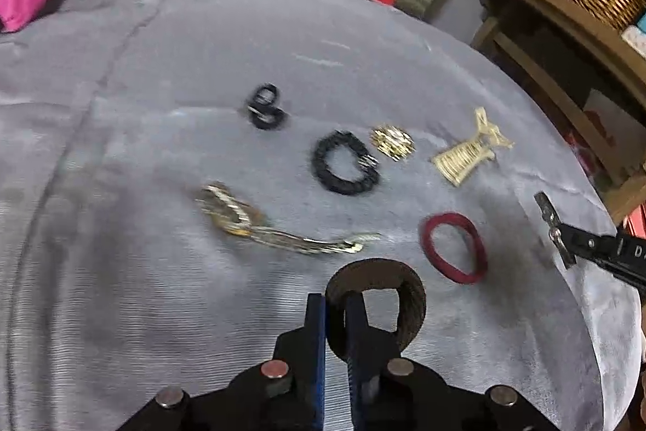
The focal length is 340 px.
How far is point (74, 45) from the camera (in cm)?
25.3
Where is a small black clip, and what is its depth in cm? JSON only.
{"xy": [266, 108], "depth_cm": 25.5}
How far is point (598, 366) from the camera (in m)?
0.21
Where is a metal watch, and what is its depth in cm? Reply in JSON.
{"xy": [268, 232], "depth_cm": 20.2}
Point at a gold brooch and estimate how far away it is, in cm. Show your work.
Location: (392, 142)
Edge pixels: (373, 129), (412, 153)
Size in pixels = sqrt((412 - 373)^2 + (153 - 129)^2) = 46 px
True size ≈ 4.1 cm
Distance = focal length * true size / size in pixels = 340 * 4.1 / 46 = 30.3 cm
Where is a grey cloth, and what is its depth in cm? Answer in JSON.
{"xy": [84, 252], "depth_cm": 15.3}
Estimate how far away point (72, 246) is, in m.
0.15
